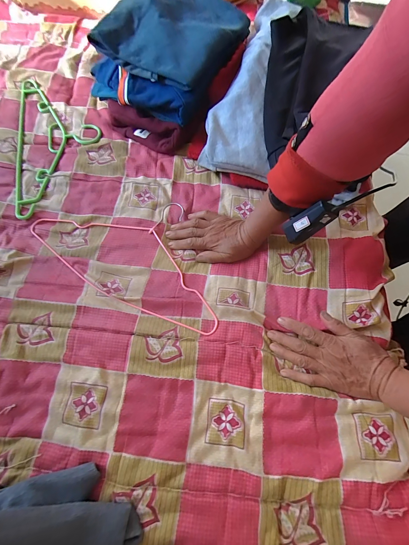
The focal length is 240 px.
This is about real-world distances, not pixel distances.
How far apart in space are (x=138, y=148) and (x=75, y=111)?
0.179 meters

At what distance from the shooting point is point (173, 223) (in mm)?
482

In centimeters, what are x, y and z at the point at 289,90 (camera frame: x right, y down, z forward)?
(16.4, -35.0, 47.0)

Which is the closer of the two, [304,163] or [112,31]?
[304,163]

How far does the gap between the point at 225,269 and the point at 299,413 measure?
24.4cm

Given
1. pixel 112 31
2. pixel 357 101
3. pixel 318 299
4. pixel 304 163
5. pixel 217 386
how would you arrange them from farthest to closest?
1. pixel 112 31
2. pixel 318 299
3. pixel 217 386
4. pixel 304 163
5. pixel 357 101

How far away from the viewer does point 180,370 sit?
372 mm

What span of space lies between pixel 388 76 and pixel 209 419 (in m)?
0.416

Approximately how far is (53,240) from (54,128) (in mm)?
276

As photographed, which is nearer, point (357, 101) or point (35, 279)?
point (357, 101)

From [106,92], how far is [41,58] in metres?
0.246

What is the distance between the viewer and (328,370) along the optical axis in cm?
35.1

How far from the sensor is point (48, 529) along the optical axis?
10.05 inches

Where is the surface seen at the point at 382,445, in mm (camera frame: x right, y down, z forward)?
(235, 228, 323)

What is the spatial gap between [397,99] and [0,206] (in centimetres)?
60.6

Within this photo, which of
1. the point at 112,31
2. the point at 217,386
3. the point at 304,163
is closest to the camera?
the point at 304,163

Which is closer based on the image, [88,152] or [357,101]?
[357,101]

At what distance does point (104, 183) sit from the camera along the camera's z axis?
19.61 inches

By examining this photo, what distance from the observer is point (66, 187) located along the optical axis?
1.591 ft

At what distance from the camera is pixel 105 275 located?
16.88 inches

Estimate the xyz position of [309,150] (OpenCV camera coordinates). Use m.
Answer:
(0.118, -0.137, 0.273)

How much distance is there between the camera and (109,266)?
43.1cm

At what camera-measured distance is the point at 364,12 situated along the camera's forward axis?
1.848m
